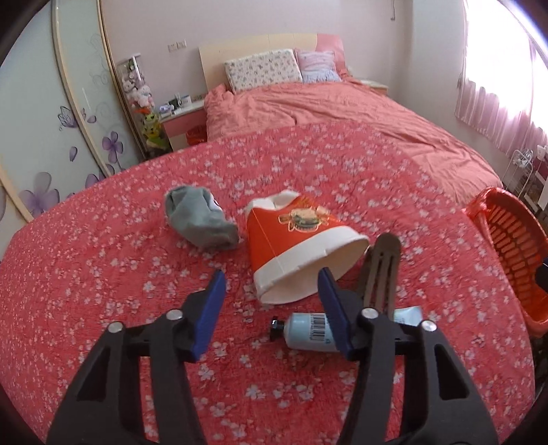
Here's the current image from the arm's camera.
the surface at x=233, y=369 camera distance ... 0.4 feet.
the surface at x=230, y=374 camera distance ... 0.4 feet.
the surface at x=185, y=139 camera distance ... 5.3 feet.
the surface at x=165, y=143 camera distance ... 5.6 feet.
